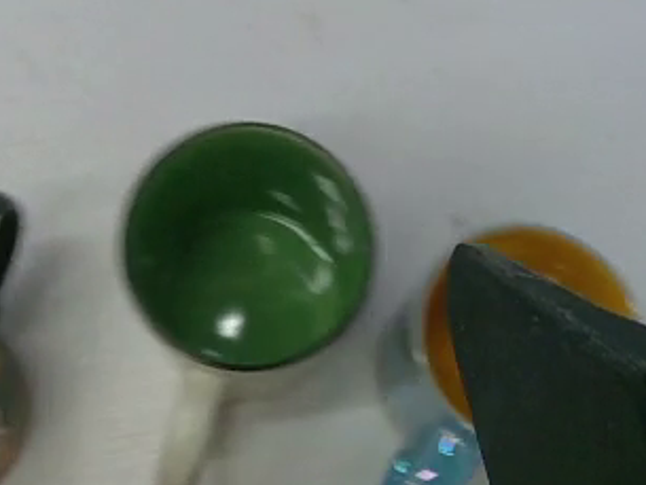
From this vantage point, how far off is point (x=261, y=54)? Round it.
I'd say 47 cm.
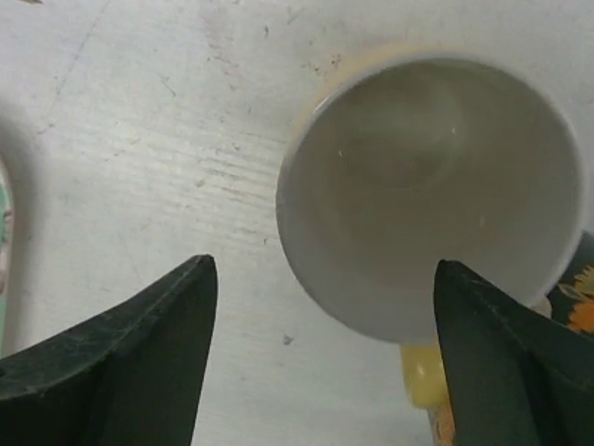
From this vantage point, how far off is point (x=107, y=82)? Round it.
I'd say 24 cm.
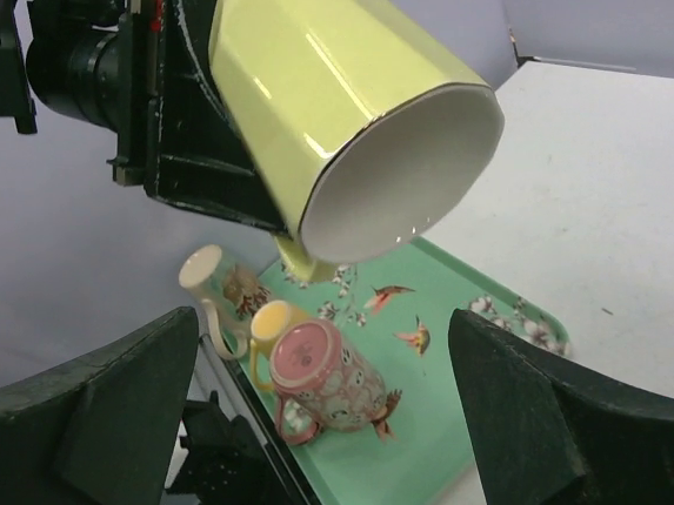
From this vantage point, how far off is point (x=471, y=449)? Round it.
I'd say 45 cm.
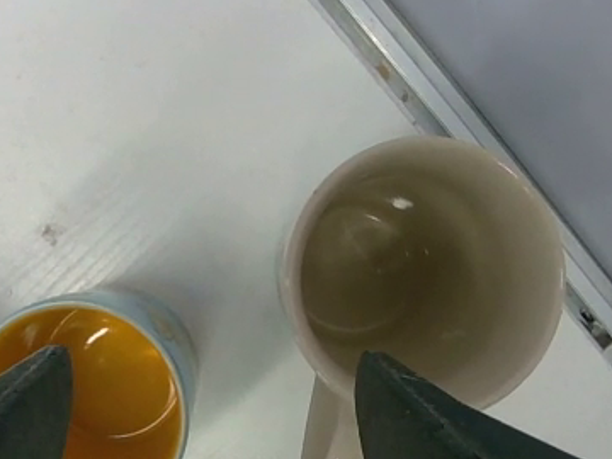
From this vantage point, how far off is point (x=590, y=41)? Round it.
I'd say 30 cm.
